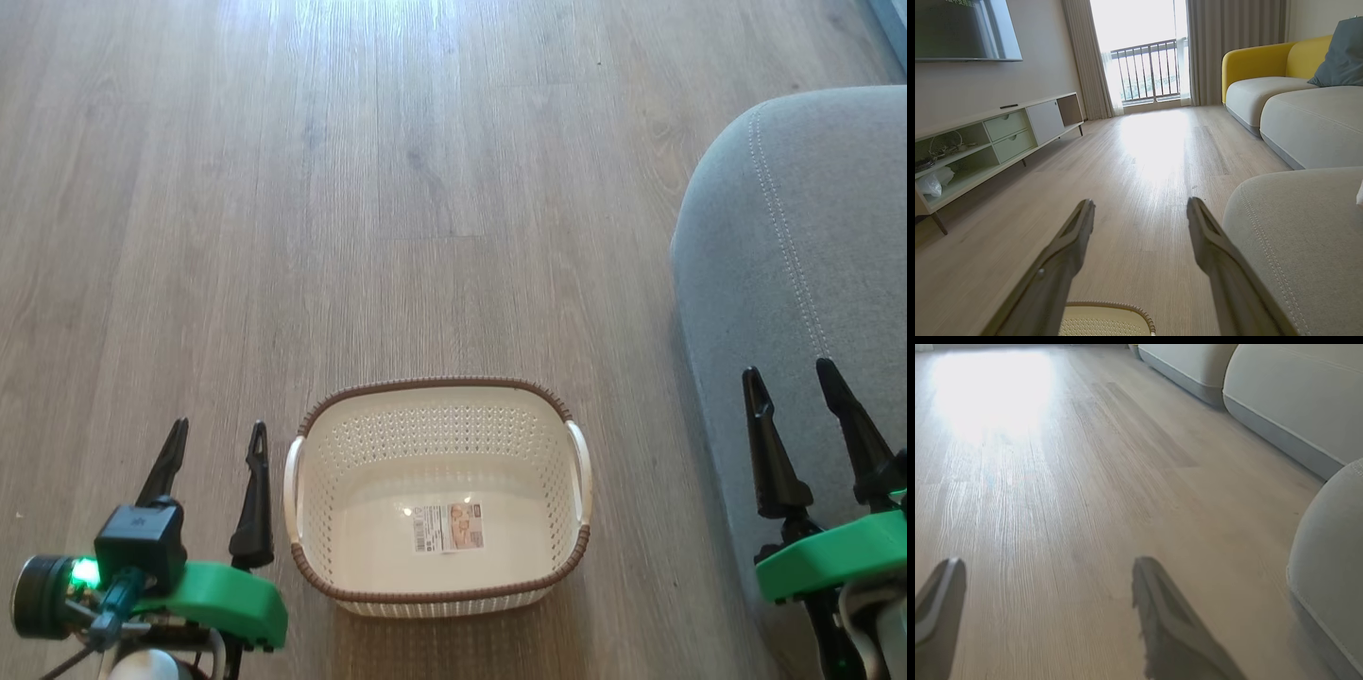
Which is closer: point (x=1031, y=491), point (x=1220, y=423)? point (x=1031, y=491)
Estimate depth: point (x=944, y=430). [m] 1.59
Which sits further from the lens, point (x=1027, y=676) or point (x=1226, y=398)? point (x=1226, y=398)
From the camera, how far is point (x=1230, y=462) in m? 1.44
